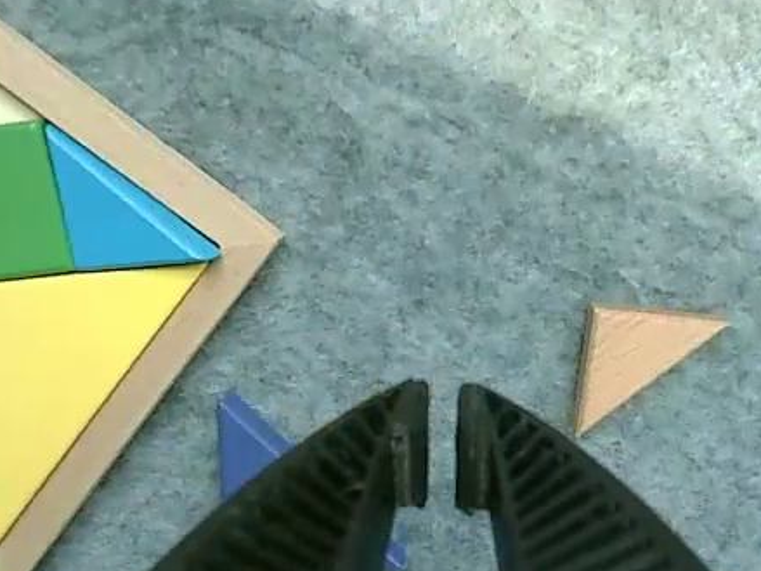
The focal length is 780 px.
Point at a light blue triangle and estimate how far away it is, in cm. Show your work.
Position in the image: (118, 226)
Edges: (76, 268), (136, 185)
Size in pixels = sqrt((136 - 76)^2 + (268 - 185)^2) = 102 px
Physical size: about 2.5 cm
Depth = focal length * physical size / size in pixels = 780 * 2.5 / 102 = 19.1 cm
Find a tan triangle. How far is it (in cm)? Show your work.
Position in the image: (633, 344)
Edges: (599, 305), (653, 380)
Size in pixels = sqrt((653 - 599)^2 + (380 - 305)^2) = 92 px
Physical size: about 2.4 cm
Depth = focal length * physical size / size in pixels = 780 * 2.4 / 92 = 20.3 cm
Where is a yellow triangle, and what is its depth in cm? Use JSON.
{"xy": [33, 353], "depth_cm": 18.8}
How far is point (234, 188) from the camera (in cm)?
19.2
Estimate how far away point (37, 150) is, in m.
0.179
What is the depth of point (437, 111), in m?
0.189
